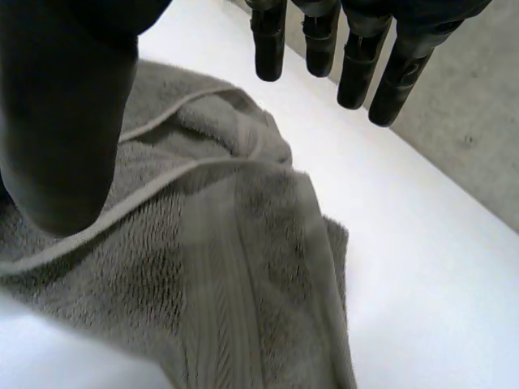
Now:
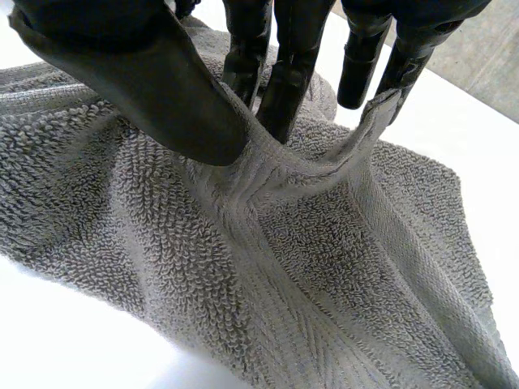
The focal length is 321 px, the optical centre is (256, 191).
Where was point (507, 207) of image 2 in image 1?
[386, 214]
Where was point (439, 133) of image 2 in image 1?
[338, 147]
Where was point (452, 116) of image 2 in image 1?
[351, 131]
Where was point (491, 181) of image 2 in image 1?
[376, 192]
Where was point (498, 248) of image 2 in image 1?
[375, 251]
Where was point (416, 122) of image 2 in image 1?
[319, 136]
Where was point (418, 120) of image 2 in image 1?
[322, 134]
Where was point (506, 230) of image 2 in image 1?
[383, 235]
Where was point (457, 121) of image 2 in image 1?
[355, 137]
